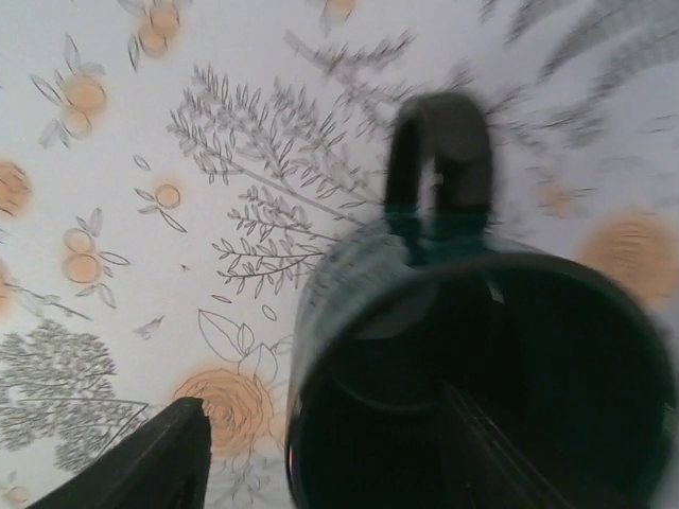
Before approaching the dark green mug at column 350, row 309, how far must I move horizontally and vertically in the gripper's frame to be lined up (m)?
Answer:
Right by 0.003 metres, up by 0.023 metres.
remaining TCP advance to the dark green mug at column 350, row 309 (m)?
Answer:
0.008 metres.
